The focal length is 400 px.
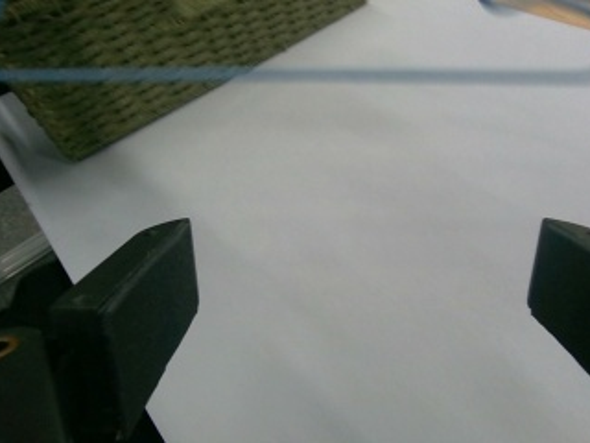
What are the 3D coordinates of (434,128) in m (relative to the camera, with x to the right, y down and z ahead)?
(0.117, -0.078, 0.327)

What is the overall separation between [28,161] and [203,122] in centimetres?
16.2

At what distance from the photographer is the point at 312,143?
0.338m

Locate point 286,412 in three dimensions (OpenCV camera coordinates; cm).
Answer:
(-0.4, 10.1, 21.2)

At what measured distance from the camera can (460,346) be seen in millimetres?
216

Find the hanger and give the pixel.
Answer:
(305, 74)

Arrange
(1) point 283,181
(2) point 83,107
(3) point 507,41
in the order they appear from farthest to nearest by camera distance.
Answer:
1. (3) point 507,41
2. (2) point 83,107
3. (1) point 283,181

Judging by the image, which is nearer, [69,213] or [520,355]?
[520,355]

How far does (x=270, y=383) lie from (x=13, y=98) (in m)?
0.428

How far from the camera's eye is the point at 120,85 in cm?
35.7

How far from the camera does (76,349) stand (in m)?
0.064

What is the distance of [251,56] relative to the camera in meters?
0.415

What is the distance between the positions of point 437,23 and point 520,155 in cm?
21.4

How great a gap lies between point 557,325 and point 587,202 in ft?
0.749

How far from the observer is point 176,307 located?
0.285ft

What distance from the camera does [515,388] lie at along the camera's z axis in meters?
0.198

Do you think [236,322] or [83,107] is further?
[83,107]

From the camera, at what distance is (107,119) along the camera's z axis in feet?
1.192
